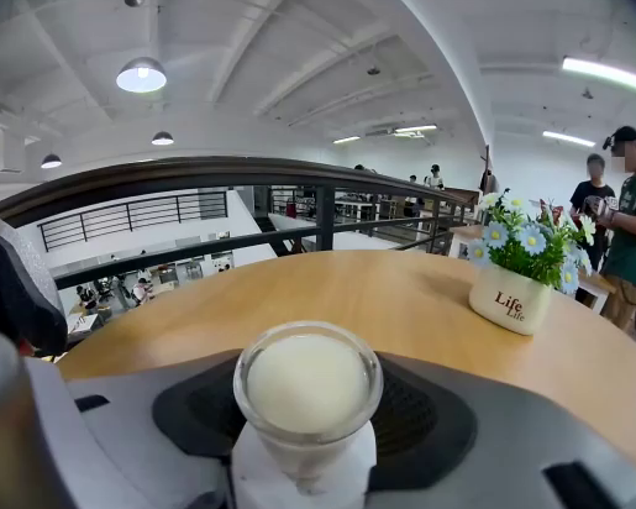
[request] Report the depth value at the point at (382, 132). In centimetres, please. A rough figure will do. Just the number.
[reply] 481
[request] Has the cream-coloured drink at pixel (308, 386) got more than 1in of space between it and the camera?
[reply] Yep
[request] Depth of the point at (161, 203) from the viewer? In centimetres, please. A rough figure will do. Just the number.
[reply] 441
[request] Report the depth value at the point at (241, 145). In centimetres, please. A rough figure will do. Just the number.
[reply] 506
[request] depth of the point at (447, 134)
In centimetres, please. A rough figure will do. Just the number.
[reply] 433
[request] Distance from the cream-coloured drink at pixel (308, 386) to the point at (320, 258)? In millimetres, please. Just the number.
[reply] 361
